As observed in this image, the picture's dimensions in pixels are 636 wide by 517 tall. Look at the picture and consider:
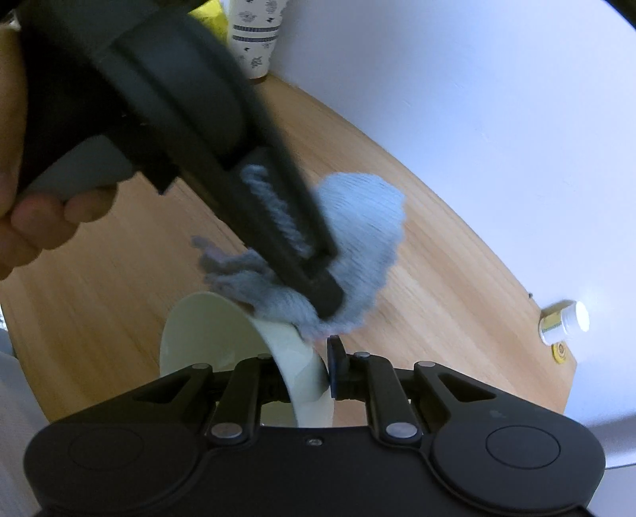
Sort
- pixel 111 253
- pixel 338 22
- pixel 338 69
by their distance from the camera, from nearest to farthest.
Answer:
pixel 111 253, pixel 338 22, pixel 338 69

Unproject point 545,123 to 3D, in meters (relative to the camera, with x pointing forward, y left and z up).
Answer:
(0.197, -0.225, 0.153)

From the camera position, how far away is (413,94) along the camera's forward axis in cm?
28.6

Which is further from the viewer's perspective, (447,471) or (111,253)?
(111,253)

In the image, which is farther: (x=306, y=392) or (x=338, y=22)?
(x=338, y=22)

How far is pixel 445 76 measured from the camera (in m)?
0.244

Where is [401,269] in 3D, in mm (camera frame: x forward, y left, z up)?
(300, -88, 11)

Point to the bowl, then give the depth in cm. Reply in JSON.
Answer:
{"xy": [223, 338], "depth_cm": 17.0}

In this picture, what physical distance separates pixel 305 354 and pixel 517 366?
1.012 ft

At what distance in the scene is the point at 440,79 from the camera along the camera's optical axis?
0.250m

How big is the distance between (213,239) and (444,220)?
0.878 ft

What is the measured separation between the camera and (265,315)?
0.382ft

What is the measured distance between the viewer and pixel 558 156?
20.6cm

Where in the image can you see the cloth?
(357, 222)

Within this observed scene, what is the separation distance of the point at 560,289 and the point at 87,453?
435mm

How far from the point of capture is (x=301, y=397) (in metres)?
0.101

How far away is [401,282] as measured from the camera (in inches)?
11.56

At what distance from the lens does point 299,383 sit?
0.102 m

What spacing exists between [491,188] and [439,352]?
0.197m
